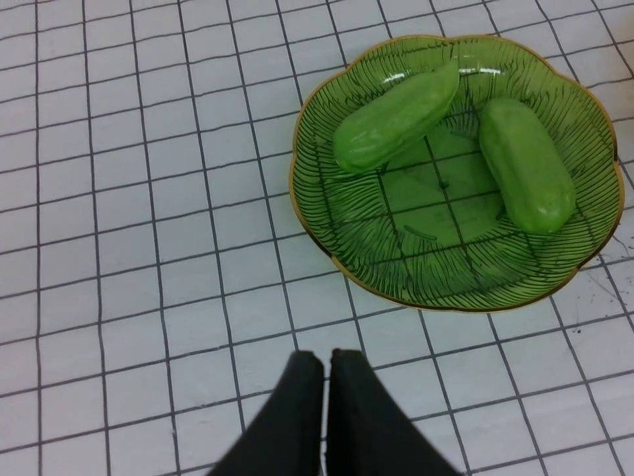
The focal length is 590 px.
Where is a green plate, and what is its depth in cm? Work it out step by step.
Position in the image: (429, 264)
Opposite edges: (290, 172), (621, 175)
Size in pixels = √((621 - 290)² + (175 - 172)²) = 331 px
Actual size ≈ 24.4 cm
Distance = focal length · actual size / size in pixels = 590 · 24.4 / 331 = 43.5 cm
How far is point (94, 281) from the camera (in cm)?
47.4
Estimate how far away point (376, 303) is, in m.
0.450
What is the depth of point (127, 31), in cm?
58.3
